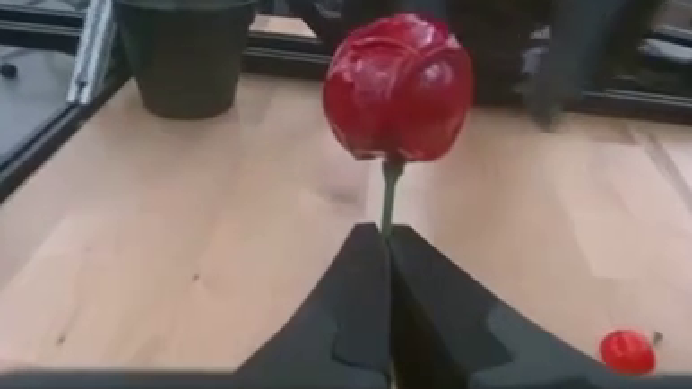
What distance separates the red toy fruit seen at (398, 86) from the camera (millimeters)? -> 95 millimeters
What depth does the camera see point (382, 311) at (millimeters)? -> 71 millimeters
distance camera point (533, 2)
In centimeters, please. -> 20.7 centimeters
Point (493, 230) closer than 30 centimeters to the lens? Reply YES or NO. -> NO
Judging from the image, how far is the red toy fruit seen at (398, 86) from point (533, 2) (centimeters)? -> 13.5 centimeters
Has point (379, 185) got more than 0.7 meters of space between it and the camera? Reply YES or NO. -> NO
